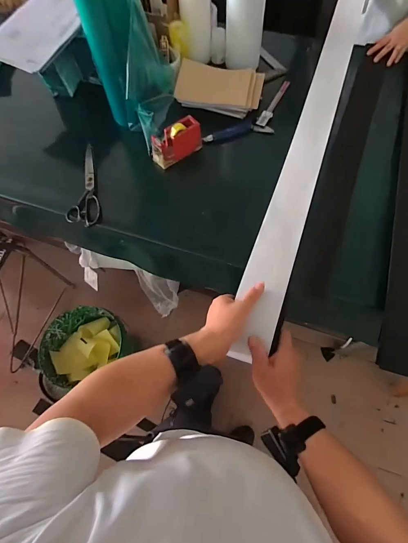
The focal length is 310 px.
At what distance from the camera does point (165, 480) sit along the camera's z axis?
0.902 feet

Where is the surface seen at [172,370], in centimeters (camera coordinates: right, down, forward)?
(-4.4, 14.0, 43.5)

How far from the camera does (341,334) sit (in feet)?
3.535

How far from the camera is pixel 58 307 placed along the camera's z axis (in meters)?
1.537

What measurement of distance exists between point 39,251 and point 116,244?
1.725 feet

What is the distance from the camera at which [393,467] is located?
3.781ft

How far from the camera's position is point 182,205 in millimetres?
1129

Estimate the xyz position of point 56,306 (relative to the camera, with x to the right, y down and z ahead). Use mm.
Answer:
(-730, 175, 1526)

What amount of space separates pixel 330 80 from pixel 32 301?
1.382m

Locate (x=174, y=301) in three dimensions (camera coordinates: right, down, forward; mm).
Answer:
(-123, 127, 1280)

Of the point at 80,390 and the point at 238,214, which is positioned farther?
the point at 238,214

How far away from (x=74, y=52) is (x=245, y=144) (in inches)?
24.02

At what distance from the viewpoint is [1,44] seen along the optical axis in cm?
77.0

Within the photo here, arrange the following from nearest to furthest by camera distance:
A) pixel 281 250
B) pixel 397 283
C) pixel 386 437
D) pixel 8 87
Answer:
1. pixel 281 250
2. pixel 397 283
3. pixel 8 87
4. pixel 386 437

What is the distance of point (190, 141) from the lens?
2.706ft

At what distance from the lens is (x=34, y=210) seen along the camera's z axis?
3.304 ft

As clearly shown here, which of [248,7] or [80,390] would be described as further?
[248,7]

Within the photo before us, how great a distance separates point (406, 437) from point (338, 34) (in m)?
1.396

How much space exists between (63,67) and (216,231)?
70.3 centimetres

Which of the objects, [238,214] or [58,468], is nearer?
[58,468]

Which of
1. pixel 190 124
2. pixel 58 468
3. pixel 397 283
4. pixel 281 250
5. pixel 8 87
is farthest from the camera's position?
pixel 8 87

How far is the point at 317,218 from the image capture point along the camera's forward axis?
1.044m

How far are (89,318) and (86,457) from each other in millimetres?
1007
